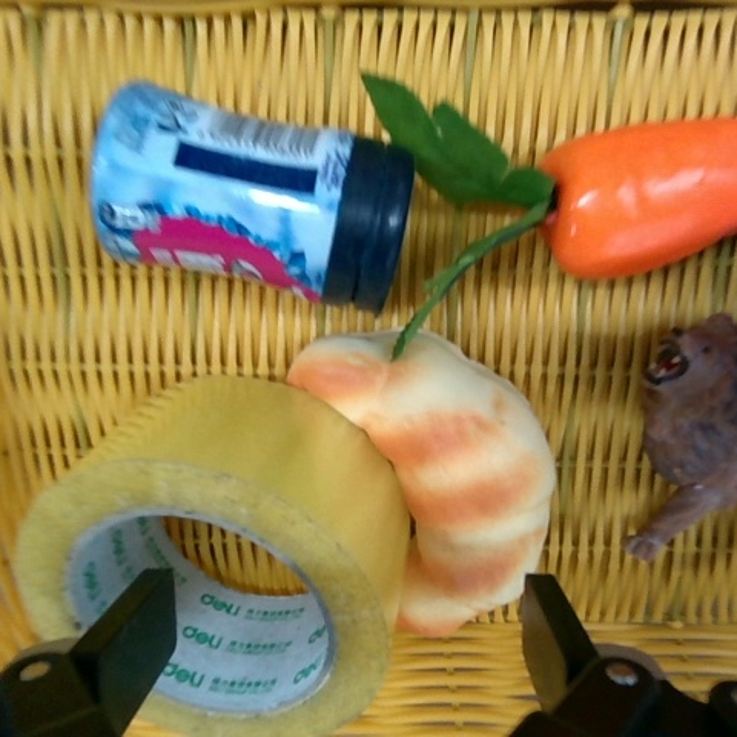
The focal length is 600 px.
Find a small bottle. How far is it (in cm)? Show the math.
Pixel: (254, 191)
Endpoints: (91, 162), (404, 231)
Size in pixels = sqrt((404 - 91)^2 + (231 - 162)^2) = 321 px
True size: about 7.8 cm
Depth = focal length * true size / size in pixels = 600 * 7.8 / 321 = 14.6 cm
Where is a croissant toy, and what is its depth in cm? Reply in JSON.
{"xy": [444, 470], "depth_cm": 17.7}
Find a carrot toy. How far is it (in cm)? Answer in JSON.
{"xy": [713, 178], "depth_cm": 16.2}
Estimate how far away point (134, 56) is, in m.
0.180
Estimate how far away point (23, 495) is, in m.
0.223
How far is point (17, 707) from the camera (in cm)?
9.7
